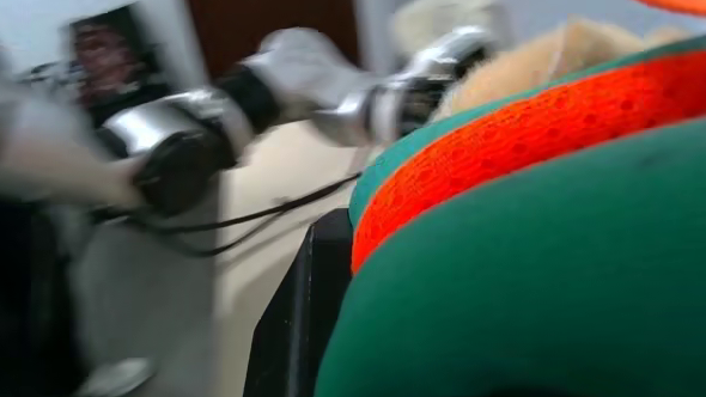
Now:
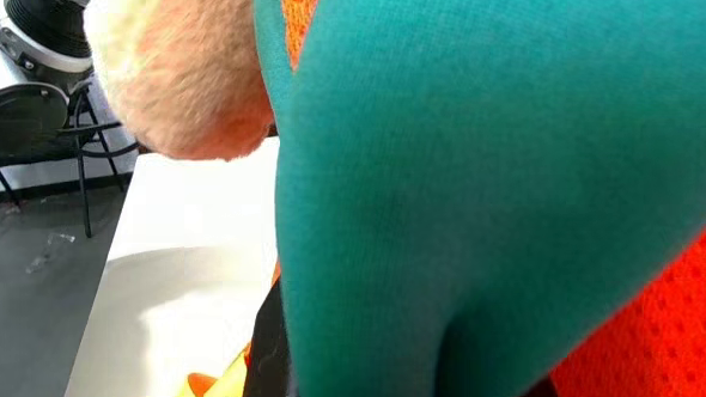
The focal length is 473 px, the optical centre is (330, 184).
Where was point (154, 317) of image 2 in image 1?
hidden
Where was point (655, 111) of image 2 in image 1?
out of view
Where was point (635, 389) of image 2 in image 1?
out of view
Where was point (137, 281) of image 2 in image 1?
[245, 269]
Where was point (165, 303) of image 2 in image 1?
hidden
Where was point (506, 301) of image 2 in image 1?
out of view
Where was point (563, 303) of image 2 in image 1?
out of view
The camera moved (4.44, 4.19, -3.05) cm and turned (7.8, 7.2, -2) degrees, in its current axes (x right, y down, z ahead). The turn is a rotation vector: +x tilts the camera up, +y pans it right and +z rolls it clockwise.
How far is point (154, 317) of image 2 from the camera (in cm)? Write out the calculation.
Same point in image 1: hidden, so can't triangulate
Depth by eye: about 39.3 cm
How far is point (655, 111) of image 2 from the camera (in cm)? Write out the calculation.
Same point in image 1: out of view, so can't triangulate
Depth by eye: about 4.9 cm
